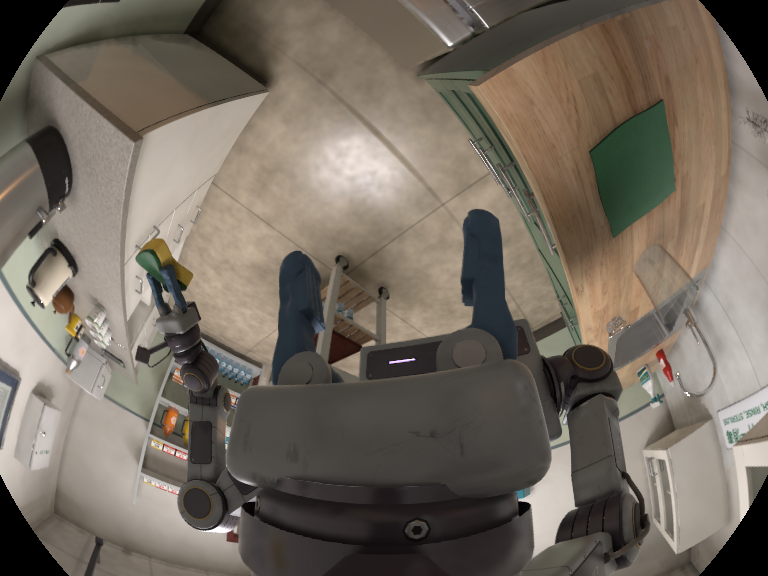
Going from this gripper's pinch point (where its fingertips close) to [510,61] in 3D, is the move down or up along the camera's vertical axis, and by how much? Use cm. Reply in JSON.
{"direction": "up", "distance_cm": 25.1}

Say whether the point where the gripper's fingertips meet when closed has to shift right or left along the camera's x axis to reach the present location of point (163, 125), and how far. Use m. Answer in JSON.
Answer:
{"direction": "left", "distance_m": 0.479}

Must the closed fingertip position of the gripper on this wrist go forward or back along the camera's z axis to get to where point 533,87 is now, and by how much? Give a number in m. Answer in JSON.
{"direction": "forward", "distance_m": 0.078}

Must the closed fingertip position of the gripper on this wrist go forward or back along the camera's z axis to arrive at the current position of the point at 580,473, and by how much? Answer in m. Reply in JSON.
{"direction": "forward", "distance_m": 0.050}

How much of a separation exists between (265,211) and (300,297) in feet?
4.706

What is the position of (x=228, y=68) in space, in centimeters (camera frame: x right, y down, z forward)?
(-61.0, -86.1, 61.1)

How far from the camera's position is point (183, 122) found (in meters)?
0.400

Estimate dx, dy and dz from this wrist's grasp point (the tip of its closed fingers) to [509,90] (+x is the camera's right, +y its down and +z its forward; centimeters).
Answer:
(14.2, -20.5, 8.6)

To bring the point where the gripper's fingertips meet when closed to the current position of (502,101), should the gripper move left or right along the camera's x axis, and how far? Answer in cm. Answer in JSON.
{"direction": "right", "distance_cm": 13.5}

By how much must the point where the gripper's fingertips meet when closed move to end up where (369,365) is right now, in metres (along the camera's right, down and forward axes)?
(-0.025, 0.147, 0.288)

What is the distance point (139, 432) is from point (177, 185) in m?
2.523

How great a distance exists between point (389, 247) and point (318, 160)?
646 millimetres

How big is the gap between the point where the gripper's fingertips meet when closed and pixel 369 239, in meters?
1.370

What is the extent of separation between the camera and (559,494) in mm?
1179

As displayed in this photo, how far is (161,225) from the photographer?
0.708m

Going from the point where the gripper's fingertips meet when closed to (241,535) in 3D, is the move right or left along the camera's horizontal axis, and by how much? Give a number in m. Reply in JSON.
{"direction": "left", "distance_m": 0.028}

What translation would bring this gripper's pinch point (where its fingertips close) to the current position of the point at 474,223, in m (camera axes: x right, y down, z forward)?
(0.036, -0.006, -0.024)

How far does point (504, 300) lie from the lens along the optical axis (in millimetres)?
74

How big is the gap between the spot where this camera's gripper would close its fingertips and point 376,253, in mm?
1429

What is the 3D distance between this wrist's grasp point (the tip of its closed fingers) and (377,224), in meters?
1.311
